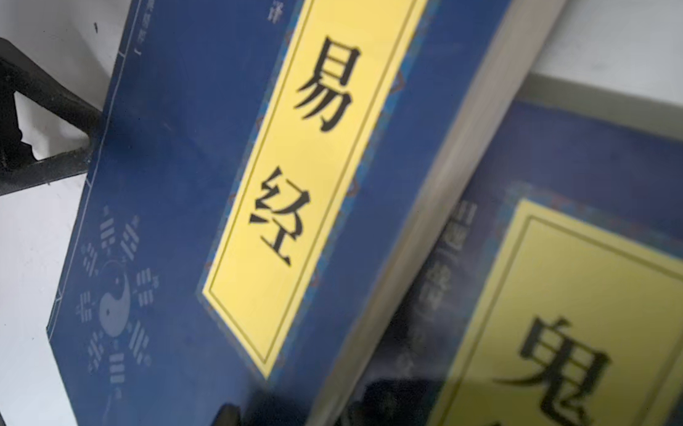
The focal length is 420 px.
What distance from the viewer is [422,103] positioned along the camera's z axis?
7.3cm

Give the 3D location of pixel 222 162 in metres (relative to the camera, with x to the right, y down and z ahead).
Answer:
(-0.031, -0.012, 0.105)

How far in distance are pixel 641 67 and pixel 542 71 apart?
0.050 feet

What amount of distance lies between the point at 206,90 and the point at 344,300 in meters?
0.07

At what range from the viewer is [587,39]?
8.2 cm

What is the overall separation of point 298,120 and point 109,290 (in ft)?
0.33

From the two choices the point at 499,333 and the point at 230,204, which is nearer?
the point at 499,333

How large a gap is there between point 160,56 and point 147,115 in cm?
1.8

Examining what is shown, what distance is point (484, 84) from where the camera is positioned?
7.0 cm

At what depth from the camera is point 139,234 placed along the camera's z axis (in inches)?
5.12

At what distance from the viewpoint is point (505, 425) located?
0.265ft

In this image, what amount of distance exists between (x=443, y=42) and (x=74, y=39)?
19.2 cm

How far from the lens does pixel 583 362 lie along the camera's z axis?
0.07 m

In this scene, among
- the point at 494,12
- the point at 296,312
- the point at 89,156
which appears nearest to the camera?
the point at 494,12

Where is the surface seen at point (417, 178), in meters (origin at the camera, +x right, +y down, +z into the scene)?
(0.013, -0.006, 0.073)

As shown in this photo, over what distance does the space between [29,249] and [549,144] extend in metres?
0.25

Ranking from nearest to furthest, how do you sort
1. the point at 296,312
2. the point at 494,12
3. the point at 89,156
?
the point at 494,12, the point at 296,312, the point at 89,156

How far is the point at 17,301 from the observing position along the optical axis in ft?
0.73

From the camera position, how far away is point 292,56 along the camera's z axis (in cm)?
9.1

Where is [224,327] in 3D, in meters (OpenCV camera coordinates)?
(-0.029, 0.026, 0.102)

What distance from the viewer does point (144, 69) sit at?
0.430 feet

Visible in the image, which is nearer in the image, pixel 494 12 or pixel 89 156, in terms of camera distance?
pixel 494 12
